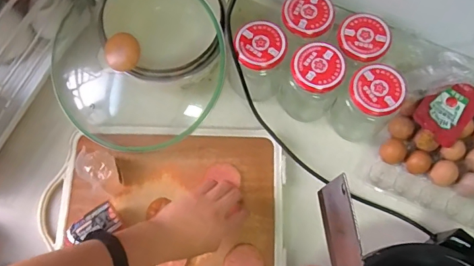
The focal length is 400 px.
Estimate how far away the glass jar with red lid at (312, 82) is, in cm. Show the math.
Endpoints: (329, 44), (295, 119)
Actual span ≈ 14.2 cm
Span in pixels = √((329 − 295)² + (119 − 44)²) = 82 px
Depth = focal length × actual span / span in pixels = 400 × 14.2 / 82 = 69.3 cm
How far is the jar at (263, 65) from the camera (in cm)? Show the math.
Endpoints: (260, 20), (260, 101)
Actual span ≈ 13.8 cm
Span in pixels = 101 − 20 = 81 px
Depth = focal length × actual span / span in pixels = 400 × 13.8 / 81 = 68.1 cm
